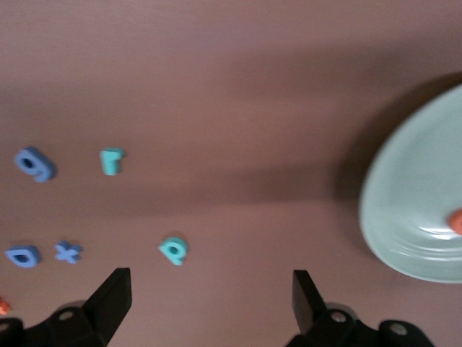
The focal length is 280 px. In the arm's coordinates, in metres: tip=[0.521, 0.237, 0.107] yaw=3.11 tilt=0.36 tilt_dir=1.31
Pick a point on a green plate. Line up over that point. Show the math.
Green plate: at (411, 193)
Going straight down, the gripper lands at: (230, 184)
Error right in the image ≈ 0.162 m
Error up in the image ≈ 0.000 m
Image right, in the arm's axes = (cos(yaw), sin(yaw)) = (cos(3.11), sin(3.11)) = (-1.000, 0.032)
Image up, in the arm's axes = (-sin(yaw), cos(yaw)) = (-0.032, -1.000)
Move = error right × image right + error up × image up = 0.162 × (-1.000, 0.032) + 0.000 × (-0.032, -1.000) = (-0.162, 0.005) m
Goal = tip + move = (0.521, 0.237) + (-0.162, 0.005) = (0.359, 0.242) m
Distance to move = √((-0.162)² + 0.005²) = 0.162 m
Lined up to begin with (within 0.02 m)? 0.162 ≥ 0.02, so no
